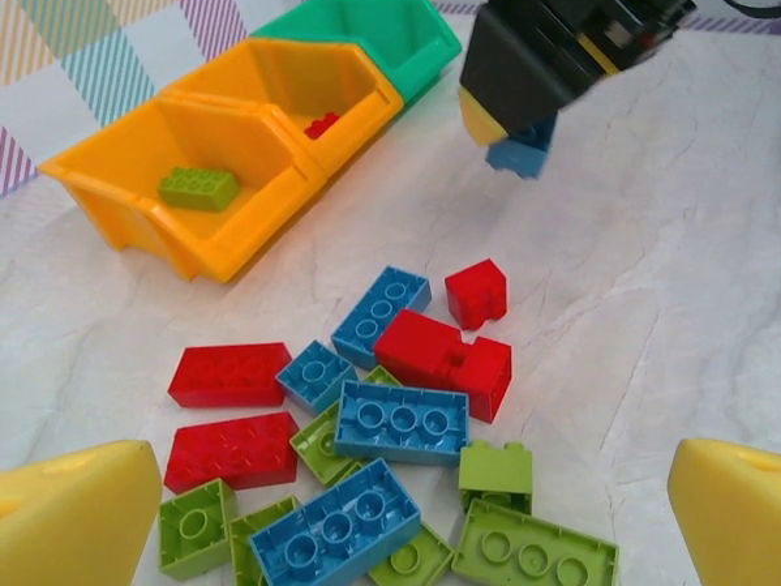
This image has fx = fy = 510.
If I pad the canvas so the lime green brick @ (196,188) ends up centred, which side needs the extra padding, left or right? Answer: Left
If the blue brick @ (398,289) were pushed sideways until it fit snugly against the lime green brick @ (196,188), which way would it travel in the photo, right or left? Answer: Left
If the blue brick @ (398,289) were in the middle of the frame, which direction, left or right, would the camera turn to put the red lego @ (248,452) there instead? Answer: Left
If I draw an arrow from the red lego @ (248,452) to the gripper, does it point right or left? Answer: Right
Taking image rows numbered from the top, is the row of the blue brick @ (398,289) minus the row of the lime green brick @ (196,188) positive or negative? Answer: Positive
